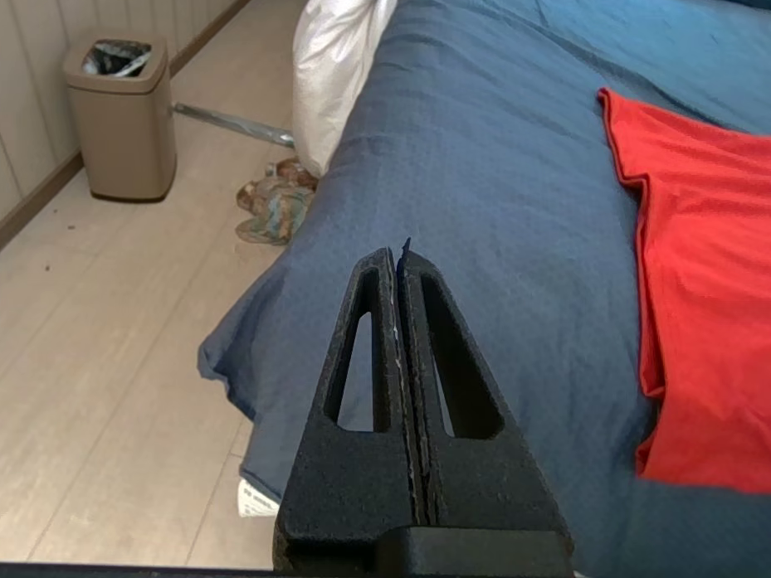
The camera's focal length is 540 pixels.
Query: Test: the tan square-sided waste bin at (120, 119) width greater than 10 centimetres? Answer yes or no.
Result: yes
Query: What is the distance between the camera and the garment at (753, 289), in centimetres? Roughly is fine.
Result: About 37 centimetres from the camera.
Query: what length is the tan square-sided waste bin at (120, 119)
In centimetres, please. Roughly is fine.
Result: I'd say 32 centimetres.
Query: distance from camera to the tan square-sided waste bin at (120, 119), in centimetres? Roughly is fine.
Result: The tan square-sided waste bin at (120, 119) sits about 99 centimetres away.
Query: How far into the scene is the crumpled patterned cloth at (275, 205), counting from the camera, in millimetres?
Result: Close to 1121 millimetres.
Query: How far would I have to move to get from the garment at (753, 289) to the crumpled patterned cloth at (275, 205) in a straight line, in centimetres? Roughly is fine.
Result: About 88 centimetres.
